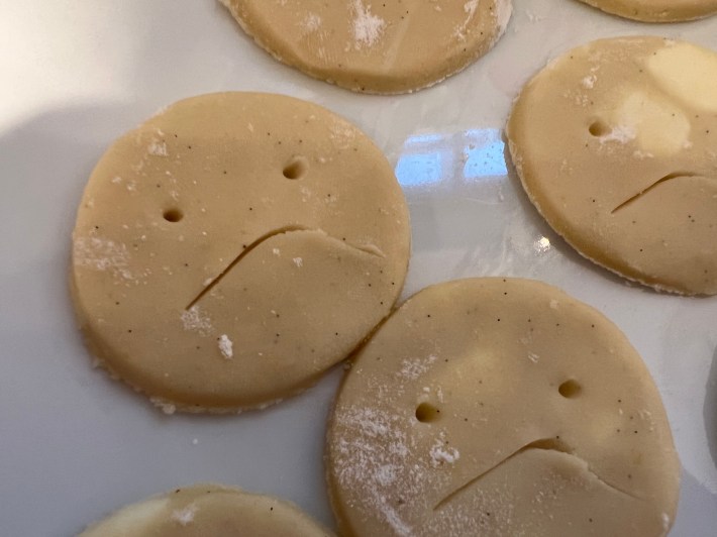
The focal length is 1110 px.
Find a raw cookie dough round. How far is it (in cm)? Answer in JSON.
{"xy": [499, 420], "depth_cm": 22.4}
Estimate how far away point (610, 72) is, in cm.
25.9
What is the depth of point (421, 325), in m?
0.230
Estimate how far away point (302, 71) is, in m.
0.253
